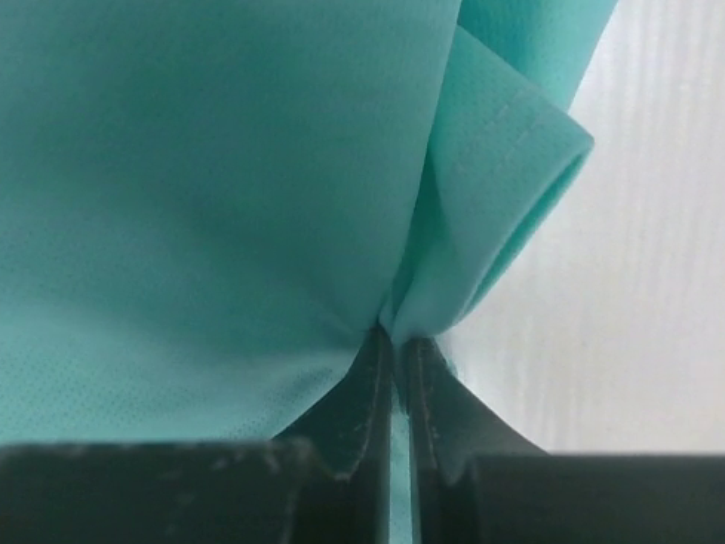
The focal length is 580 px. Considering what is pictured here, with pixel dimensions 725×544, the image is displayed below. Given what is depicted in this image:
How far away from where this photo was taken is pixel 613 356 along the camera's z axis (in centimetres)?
17.9

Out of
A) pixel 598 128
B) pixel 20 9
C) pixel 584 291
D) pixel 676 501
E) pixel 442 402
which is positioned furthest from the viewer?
pixel 584 291

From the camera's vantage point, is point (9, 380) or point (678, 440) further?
point (678, 440)

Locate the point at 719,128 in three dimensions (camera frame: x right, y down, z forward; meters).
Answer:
(0.094, -0.038, 0.145)

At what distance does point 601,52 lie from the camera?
0.443 ft

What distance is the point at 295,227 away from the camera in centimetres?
14.1

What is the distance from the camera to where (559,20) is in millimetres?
125

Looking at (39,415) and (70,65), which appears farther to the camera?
(39,415)

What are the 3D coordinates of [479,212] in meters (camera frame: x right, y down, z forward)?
(0.025, -0.013, 0.122)

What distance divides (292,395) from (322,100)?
7.6 centimetres

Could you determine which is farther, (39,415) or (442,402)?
(39,415)

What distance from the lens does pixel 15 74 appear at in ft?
0.41

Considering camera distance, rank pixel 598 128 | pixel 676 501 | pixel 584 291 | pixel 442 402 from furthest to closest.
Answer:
pixel 584 291
pixel 598 128
pixel 442 402
pixel 676 501

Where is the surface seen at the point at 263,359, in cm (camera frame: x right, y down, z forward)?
(-2.6, 2.3, 15.3)

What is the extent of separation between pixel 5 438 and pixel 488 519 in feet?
0.54

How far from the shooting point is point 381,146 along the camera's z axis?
12.9 centimetres

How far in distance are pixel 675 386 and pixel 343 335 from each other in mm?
117

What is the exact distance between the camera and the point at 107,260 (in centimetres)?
14.3

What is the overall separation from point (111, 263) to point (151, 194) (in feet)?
0.07

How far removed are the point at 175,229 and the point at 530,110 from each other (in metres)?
0.09

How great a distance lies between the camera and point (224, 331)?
15.1 cm

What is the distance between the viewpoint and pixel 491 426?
84 mm

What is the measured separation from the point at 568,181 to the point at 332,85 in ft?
0.18
